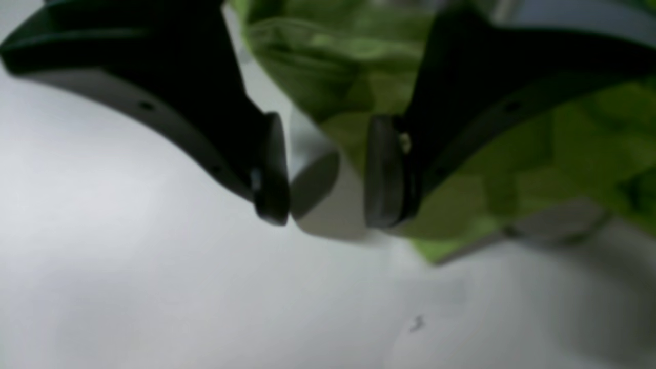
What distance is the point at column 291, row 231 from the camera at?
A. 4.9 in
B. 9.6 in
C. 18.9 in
A. 4.9 in
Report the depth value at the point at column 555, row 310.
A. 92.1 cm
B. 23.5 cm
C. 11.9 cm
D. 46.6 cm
C. 11.9 cm
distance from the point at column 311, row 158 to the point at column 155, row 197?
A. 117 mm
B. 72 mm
B. 72 mm
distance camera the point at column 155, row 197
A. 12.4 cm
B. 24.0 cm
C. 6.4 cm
A. 12.4 cm
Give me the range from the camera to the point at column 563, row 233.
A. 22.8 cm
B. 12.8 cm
B. 12.8 cm
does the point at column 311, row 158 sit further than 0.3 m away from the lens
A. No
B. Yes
A. No
